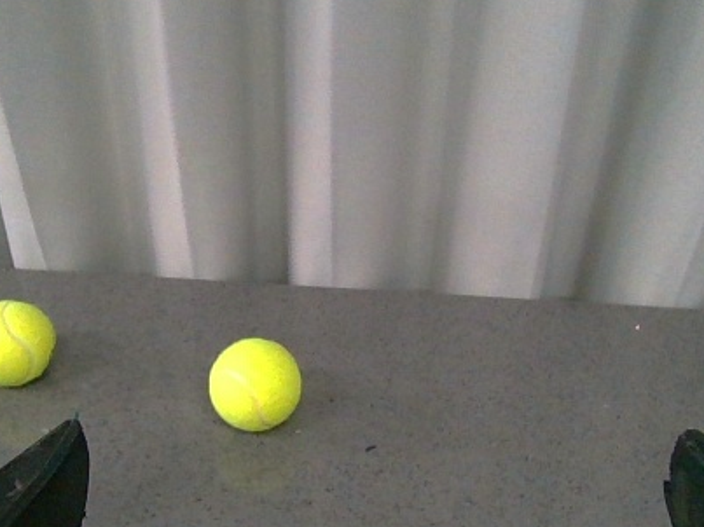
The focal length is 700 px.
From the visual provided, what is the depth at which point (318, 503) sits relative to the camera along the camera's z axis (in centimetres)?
45.4

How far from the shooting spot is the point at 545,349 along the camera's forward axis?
0.626m

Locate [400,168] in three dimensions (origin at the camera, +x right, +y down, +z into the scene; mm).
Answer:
(46, -90, 672)

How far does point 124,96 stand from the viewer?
2.148 ft

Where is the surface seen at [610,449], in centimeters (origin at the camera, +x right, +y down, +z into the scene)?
(18.9, 13.7, 51.6)

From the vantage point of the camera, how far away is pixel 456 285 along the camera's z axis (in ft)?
2.386

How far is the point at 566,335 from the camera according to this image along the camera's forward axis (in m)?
0.648

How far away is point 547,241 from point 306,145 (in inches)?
9.88

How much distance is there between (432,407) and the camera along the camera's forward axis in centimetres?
54.8

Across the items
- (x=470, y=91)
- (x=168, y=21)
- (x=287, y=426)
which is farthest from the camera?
(x=470, y=91)

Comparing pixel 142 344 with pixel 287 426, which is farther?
pixel 142 344

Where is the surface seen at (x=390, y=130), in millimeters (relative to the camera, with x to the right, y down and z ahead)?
(34, -122, 646)

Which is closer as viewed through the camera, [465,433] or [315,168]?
[465,433]

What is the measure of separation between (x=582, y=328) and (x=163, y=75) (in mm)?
446

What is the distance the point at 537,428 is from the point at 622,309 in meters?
0.219

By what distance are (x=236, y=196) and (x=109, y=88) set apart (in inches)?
6.26

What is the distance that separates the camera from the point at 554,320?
0.672 metres

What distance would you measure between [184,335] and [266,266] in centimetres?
14.2

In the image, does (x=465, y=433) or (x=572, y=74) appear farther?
(x=572, y=74)

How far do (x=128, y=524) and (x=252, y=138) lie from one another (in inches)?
14.77

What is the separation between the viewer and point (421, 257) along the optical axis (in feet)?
2.399

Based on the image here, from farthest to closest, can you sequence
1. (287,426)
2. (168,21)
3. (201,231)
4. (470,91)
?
1. (201,231)
2. (470,91)
3. (168,21)
4. (287,426)

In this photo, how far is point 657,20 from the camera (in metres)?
0.608
